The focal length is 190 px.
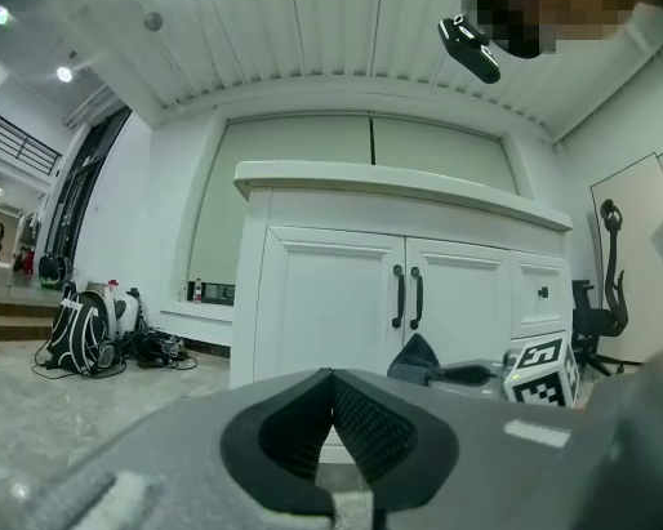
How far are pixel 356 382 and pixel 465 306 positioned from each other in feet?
1.278

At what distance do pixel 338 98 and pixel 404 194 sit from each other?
6.874 feet

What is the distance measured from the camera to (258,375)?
31.9cm

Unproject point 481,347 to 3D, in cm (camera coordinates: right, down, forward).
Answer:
(33.3, 17.8, 34.7)

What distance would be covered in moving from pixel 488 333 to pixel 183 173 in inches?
97.07

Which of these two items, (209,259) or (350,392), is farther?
(209,259)

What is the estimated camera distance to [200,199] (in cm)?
167.9

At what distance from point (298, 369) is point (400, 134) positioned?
7.476 feet

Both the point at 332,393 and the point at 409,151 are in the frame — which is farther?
the point at 409,151

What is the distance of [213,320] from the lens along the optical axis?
133.0cm

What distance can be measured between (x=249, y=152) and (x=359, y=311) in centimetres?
210.9

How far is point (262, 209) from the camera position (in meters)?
0.381

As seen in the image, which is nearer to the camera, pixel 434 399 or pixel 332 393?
pixel 434 399

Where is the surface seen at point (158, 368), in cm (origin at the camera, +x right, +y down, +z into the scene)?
(-104.3, 61.0, 83.6)

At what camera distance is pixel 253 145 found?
1.808 m

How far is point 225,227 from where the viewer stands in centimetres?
162.7

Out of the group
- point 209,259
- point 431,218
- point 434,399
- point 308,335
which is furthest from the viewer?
point 209,259

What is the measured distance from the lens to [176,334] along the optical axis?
1.307 m

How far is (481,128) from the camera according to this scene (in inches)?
68.22

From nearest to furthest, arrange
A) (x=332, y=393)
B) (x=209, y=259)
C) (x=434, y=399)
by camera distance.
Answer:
(x=434, y=399) → (x=332, y=393) → (x=209, y=259)

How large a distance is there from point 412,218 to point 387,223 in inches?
2.29

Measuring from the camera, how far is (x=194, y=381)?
81.8 cm

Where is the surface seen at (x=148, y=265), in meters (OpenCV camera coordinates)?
(-1.704, -0.021, 1.414)
